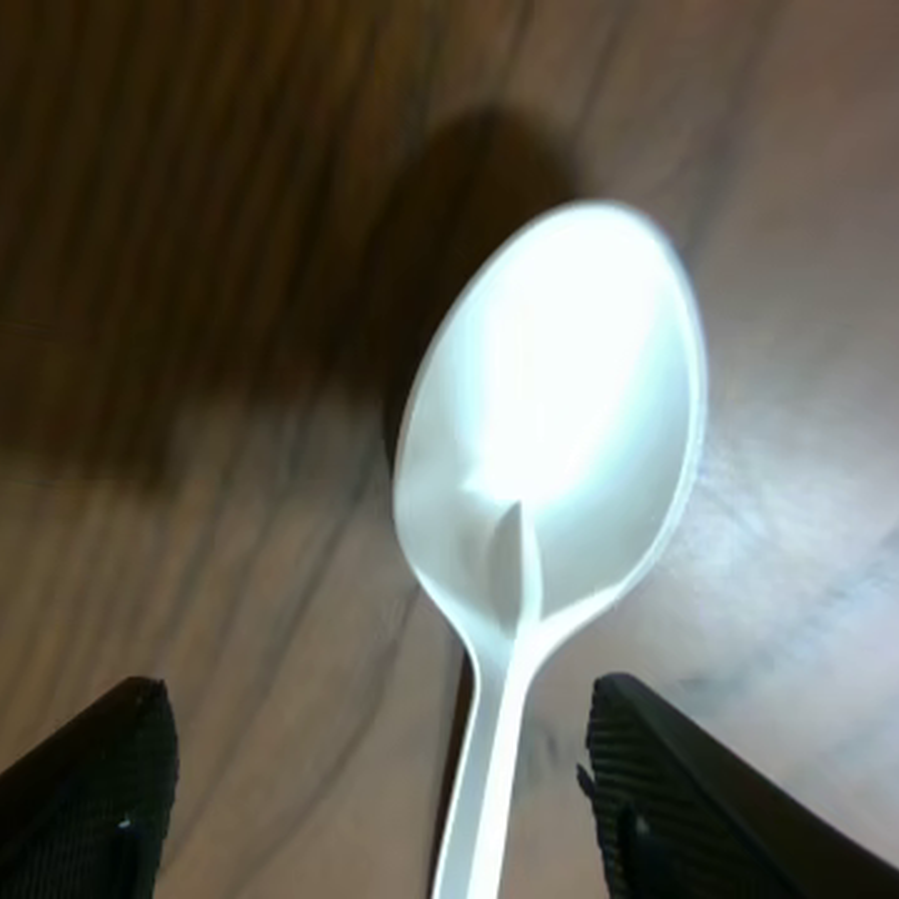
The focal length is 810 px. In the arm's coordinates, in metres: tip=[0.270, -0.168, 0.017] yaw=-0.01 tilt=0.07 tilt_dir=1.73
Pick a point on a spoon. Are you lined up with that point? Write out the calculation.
Spoon: pixel (550, 445)
Where the gripper would land: (369, 605)
Gap right in the picture ≈ 0.024 m
Gap up in the picture ≈ 0.028 m
Picture right, in the arm's axes = (cos(yaw), sin(yaw)) = (cos(-0.01), sin(-0.01)) = (1.000, -0.010)
Picture up, in the arm's axes = (-sin(yaw), cos(yaw)) = (0.010, 1.000)
Move = gap right · picture right + gap up · picture up = 0.024 · (1.000, -0.010) + 0.028 · (0.010, 1.000) = (0.024, 0.028) m
Goal = tip + move = (0.270, -0.168) + (0.024, 0.028) = (0.294, -0.140) m
Length of the move = √(0.024² + 0.028²) = 0.037 m
Lined up (within 0.02 m)? 0.037 ≥ 0.02, so no
